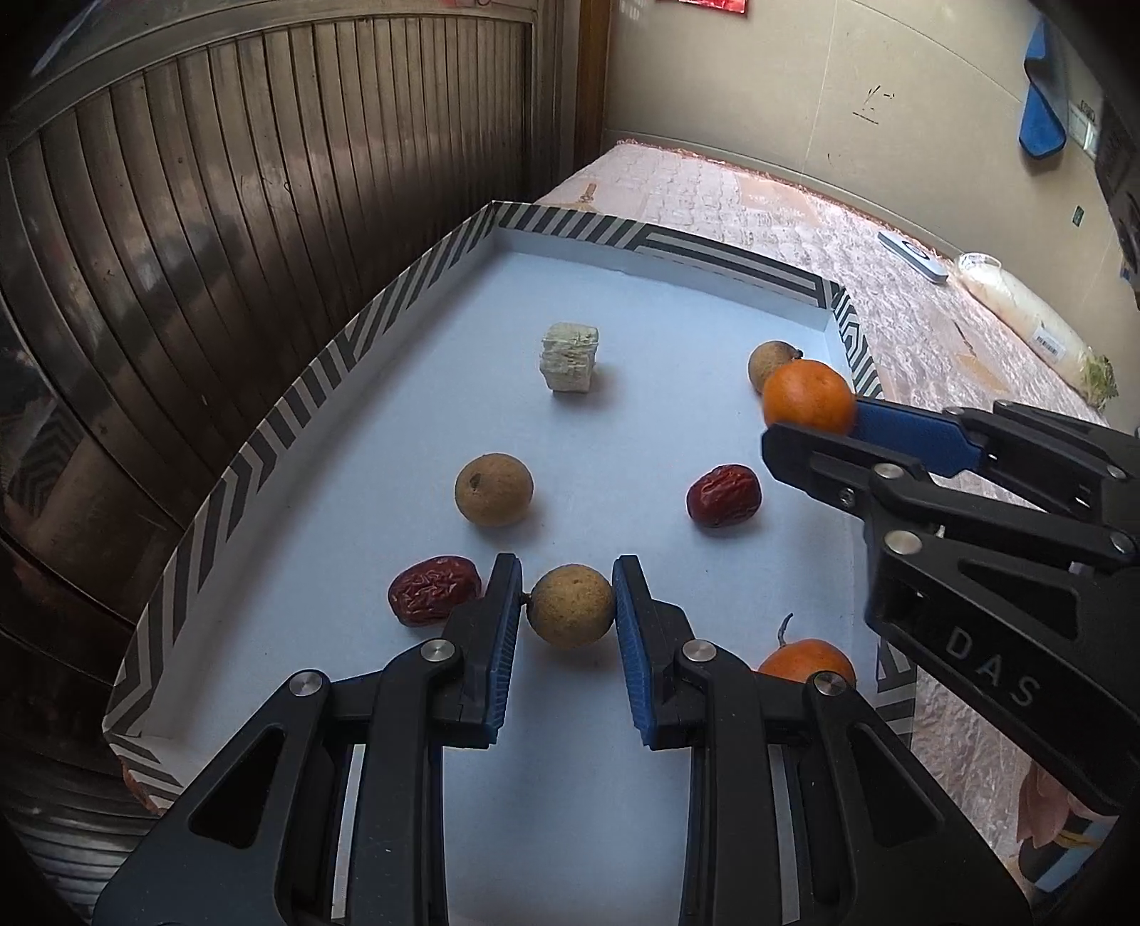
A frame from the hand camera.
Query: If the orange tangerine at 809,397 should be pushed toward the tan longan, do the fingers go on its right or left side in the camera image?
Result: right
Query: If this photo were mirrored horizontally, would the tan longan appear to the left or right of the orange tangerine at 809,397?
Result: right
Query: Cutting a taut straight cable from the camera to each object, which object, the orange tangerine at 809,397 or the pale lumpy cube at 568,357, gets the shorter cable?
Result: the orange tangerine
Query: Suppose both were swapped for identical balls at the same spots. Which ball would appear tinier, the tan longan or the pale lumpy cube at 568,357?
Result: the pale lumpy cube
